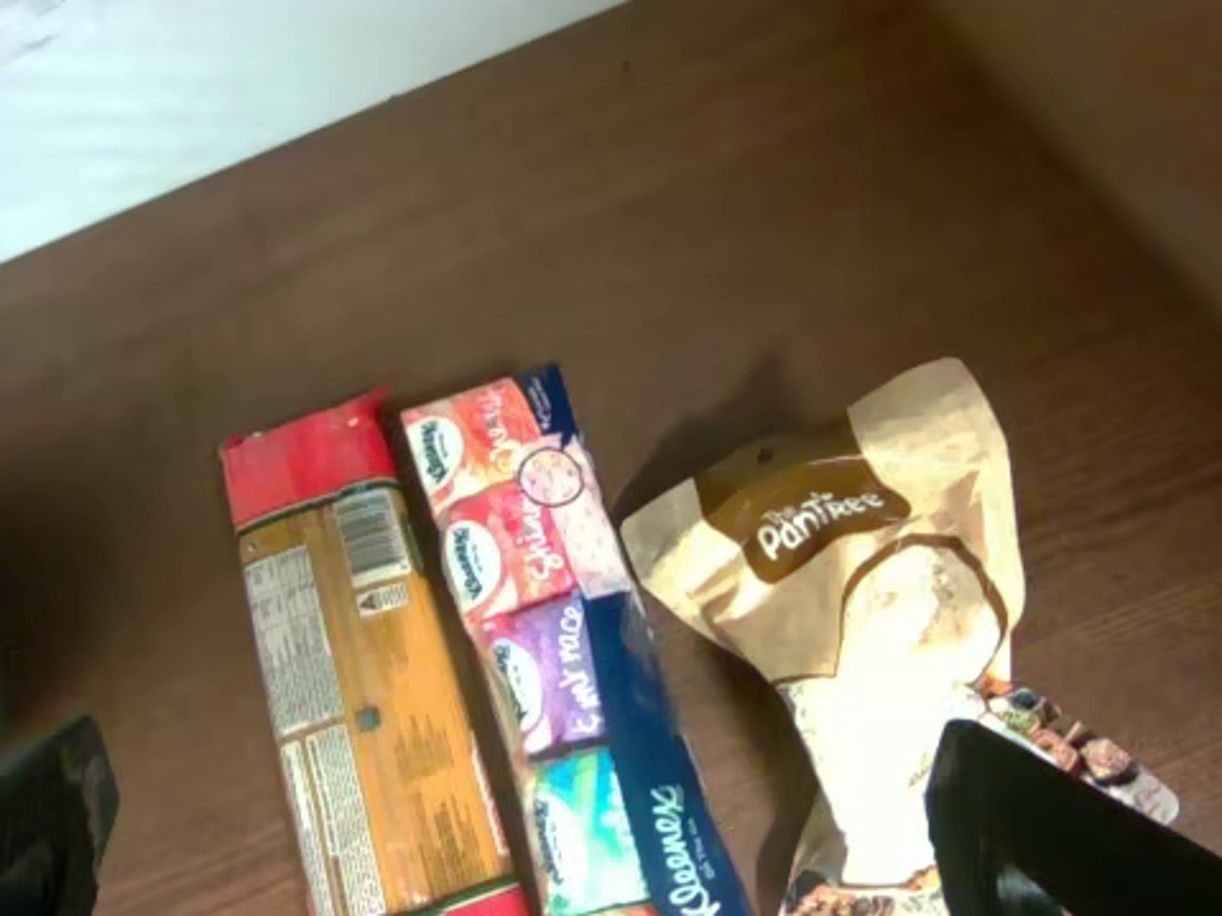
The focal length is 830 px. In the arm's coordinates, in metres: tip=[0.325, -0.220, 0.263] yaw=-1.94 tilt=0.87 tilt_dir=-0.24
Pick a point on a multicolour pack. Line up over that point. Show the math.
Multicolour pack: at (628, 853)
Where the gripper would land: (616, 815)
Gap right in the picture ≈ 0.003 m
Gap up in the picture ≈ -0.012 m
Picture right, in the arm's axes = (cos(yaw), sin(yaw)) = (cos(-1.94), sin(-1.94)) = (-0.361, -0.933)
Picture up, in the arm's axes = (-sin(yaw), cos(yaw)) = (0.933, -0.361)
Move = gap right × picture right + gap up × picture up = 0.003 × (-0.361, -0.933) + (-0.012) × (0.933, -0.361) = (-0.012, 0.002) m
Goal = tip + move = (0.325, -0.220) + (-0.012, 0.002) = (0.313, -0.218) m
Distance to move = √((-0.012)² + 0.002²) = 0.012 m
Lined up before moving (within 0.02 m)? 0.012 < 0.02, so yes
